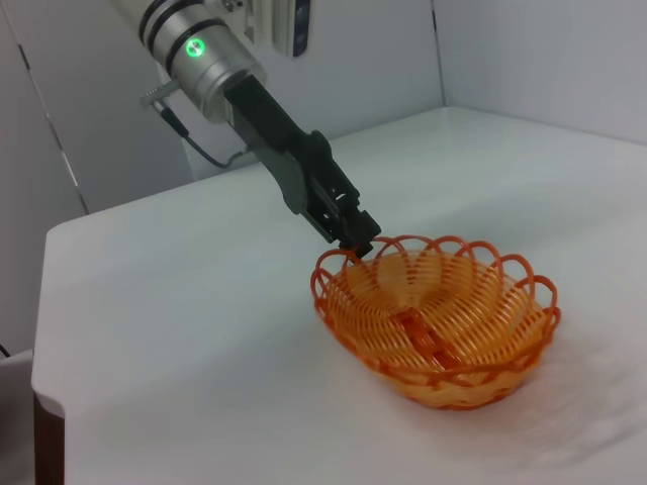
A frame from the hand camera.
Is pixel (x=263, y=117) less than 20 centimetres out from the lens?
no

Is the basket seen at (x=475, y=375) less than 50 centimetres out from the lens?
yes

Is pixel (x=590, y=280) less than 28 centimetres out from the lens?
no

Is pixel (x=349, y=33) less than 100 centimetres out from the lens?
yes

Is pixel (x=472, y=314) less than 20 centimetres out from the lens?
no

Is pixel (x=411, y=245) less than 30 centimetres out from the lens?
no

